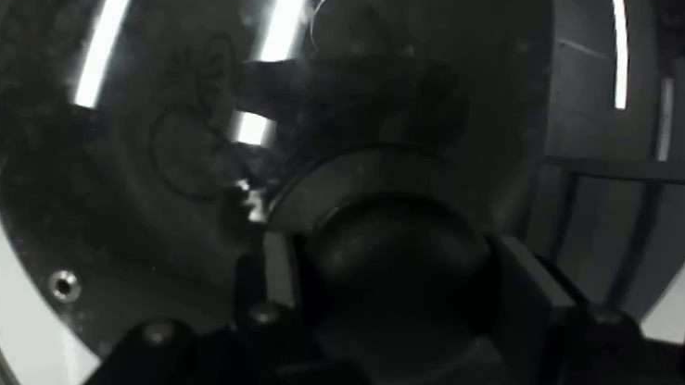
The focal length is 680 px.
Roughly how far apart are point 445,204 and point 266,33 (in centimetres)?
7.8

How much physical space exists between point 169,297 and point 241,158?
5.0 centimetres

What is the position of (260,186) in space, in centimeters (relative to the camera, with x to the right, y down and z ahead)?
(-2.5, -0.2, 20.8)

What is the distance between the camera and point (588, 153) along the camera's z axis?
0.222 m

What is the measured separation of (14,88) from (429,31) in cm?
12.6

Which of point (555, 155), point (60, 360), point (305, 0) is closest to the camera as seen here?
point (305, 0)

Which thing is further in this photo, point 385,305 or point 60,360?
point 60,360

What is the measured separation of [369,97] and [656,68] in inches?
3.37

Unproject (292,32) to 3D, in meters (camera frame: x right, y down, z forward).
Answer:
(-0.015, -0.047, 0.200)

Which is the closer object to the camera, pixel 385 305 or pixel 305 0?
pixel 385 305

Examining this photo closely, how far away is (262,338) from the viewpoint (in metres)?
0.118

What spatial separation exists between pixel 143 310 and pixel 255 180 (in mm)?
56

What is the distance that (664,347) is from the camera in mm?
133

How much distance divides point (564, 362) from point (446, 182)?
5.4 centimetres

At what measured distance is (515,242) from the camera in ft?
0.541

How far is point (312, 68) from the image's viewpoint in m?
0.203

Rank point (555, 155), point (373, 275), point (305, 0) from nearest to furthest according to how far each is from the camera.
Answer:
point (373, 275), point (305, 0), point (555, 155)

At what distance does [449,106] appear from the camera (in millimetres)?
211

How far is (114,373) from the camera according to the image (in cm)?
10.3

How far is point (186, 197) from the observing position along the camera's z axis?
20.8 centimetres

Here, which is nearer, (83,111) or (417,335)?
(417,335)

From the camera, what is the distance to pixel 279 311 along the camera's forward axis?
4.91 inches

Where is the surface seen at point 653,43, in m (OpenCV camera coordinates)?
(0.090, -0.044, 0.213)
